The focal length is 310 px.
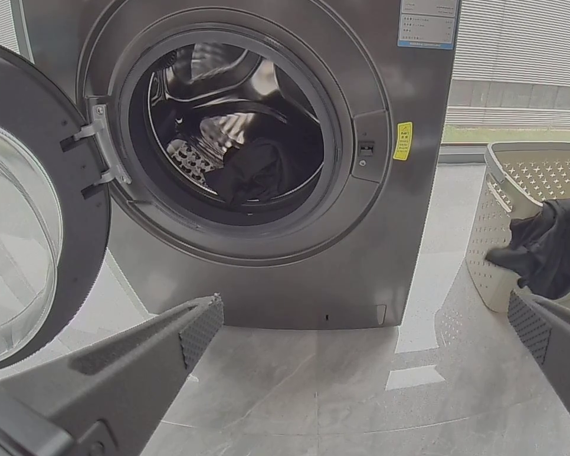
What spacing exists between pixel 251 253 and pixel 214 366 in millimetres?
301

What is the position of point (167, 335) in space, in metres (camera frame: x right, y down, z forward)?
(-0.033, 0.031, 0.087)

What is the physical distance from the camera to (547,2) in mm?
651

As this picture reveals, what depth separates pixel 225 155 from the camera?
524 mm

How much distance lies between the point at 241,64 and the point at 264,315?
49.2cm

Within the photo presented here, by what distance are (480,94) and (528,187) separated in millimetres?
562

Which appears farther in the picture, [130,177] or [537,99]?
[537,99]

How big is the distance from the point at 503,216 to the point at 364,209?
323 mm

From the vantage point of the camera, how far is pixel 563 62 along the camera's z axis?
0.79m

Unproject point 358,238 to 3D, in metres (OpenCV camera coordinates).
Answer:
(0.113, 0.018, 0.476)

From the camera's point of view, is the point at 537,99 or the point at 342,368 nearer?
the point at 342,368

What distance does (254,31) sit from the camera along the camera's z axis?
0.29 m

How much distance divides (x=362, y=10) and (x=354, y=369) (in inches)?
25.25

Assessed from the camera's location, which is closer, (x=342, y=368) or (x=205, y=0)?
(x=205, y=0)

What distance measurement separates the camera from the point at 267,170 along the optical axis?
52.1cm

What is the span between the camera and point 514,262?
1.416 feet

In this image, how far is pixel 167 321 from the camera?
9.6cm

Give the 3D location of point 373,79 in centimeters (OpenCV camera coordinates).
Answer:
(9.7, -16.6, 30.8)

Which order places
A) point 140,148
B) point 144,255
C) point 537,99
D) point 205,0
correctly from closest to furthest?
point 205,0 < point 140,148 < point 144,255 < point 537,99

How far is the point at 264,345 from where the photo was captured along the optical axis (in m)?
0.69

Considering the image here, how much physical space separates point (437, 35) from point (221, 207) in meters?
0.43

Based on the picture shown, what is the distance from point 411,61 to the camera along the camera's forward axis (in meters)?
0.28

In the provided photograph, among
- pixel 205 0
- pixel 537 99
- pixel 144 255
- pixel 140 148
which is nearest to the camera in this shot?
pixel 205 0
